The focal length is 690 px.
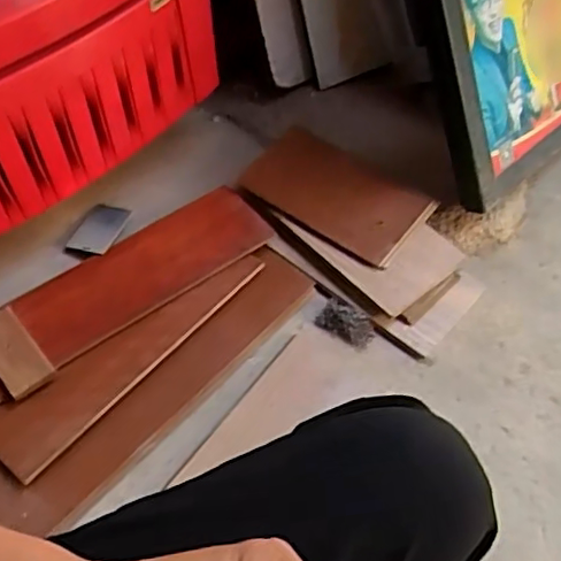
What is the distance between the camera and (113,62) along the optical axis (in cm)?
93.6

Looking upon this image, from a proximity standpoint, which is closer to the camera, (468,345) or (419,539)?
(419,539)

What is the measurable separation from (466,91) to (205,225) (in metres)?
0.44

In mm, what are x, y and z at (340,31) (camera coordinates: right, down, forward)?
(108, -447, 1233)

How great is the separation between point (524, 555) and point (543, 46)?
0.77m

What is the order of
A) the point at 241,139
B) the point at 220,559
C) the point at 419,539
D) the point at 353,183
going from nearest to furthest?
the point at 220,559
the point at 419,539
the point at 353,183
the point at 241,139

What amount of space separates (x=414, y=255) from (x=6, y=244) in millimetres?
638

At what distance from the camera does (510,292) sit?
1.06 metres

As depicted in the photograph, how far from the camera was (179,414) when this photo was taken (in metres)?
0.97

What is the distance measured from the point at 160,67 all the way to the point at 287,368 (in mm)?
485

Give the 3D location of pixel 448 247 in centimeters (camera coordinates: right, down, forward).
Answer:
(26.4, -5.1, 107.9)

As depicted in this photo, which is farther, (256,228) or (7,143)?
(256,228)

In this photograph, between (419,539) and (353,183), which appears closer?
(419,539)

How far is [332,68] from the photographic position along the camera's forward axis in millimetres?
1275

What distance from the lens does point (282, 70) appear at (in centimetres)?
124.4

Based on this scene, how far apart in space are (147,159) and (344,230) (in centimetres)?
39.6

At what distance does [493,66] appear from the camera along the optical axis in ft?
3.33

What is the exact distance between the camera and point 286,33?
122.4 centimetres

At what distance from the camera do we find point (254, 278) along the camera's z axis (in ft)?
3.43

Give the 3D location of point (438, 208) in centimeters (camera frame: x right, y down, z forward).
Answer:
(25.7, -11.7, 111.7)

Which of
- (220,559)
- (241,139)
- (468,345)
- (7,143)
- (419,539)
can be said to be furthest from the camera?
(241,139)

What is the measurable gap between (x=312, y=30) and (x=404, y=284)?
1.658 feet

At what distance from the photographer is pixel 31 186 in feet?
3.17
